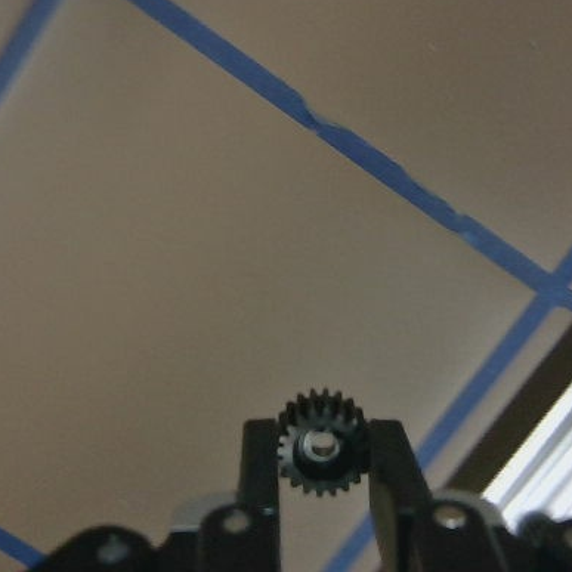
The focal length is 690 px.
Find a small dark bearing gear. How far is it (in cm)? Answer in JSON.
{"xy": [322, 430], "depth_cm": 15.2}
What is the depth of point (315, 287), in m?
0.299
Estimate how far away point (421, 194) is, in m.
0.292
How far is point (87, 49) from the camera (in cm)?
28.1
